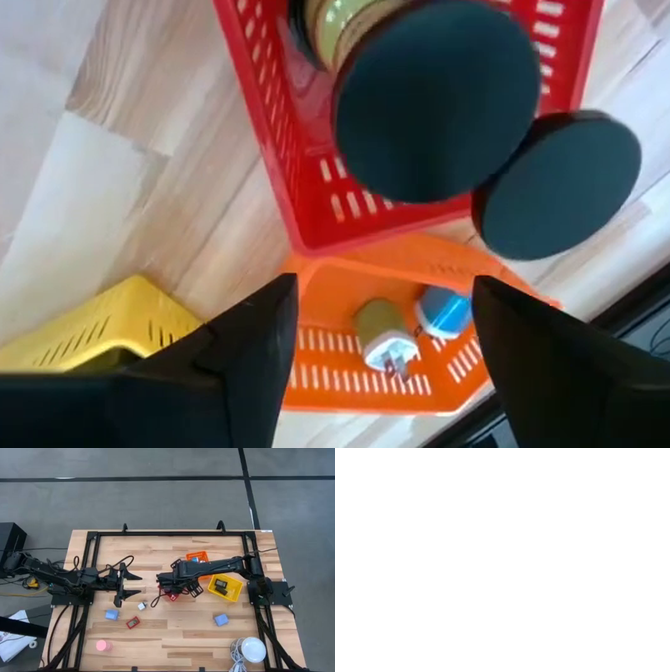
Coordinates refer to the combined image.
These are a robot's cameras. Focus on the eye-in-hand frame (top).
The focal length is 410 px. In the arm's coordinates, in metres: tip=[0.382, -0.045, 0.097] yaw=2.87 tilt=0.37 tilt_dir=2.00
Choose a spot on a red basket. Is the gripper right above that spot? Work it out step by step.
Red basket: at (283, 156)
Where the gripper would land: (315, 128)
Offset right in the image ≈ -0.019 m
Offset up in the image ≈ 0.009 m (as if seen from straight overhead; perspective puts the point's pixel below the landing spot)
Image right, in the arm's axes = (cos(yaw), sin(yaw)) = (cos(2.87), sin(2.87)) = (-0.963, 0.268)
Image up, in the arm's axes = (-sin(yaw), cos(yaw)) = (-0.268, -0.963)
Move = offset right × image right + offset up × image up = -0.019 × (-0.963, 0.268) + 0.009 × (-0.268, -0.963) = (0.016, -0.014) m
New position = tip + move = (0.382, -0.045) + (0.016, -0.014) = (0.398, -0.059) m
Length of the move = √(0.016² + (-0.014)²) = 0.021 m
Lined up (within 0.02 m)? 0.021 ≥ 0.02, so no
